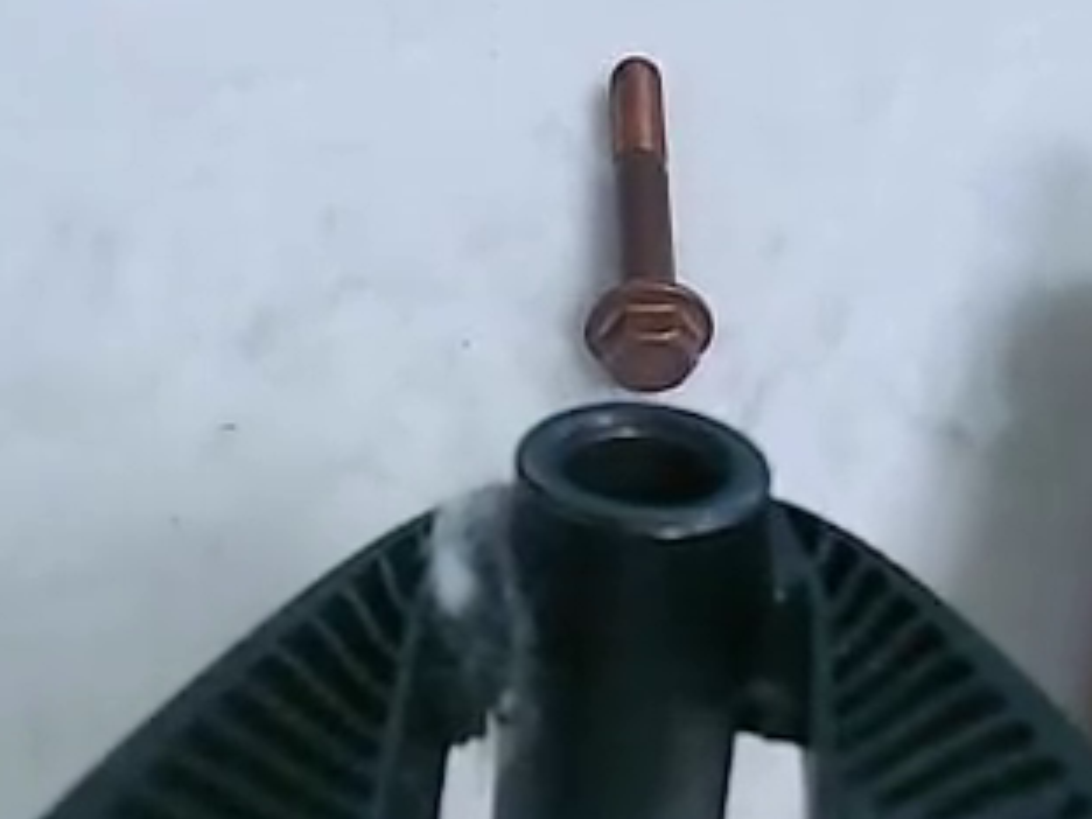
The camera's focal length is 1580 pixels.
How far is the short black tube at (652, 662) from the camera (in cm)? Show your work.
True span ≈ 1.8 cm
Endpoints: (519, 654), (750, 669)
Span in pixels = √((750 - 519)² + (669 - 654)²) = 231 px
Depth = focal length · true span / span in pixels = 1580 · 1.8 / 231 = 12.3 cm
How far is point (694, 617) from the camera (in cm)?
11.6
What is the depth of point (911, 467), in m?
0.26
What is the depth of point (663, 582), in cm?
11.4
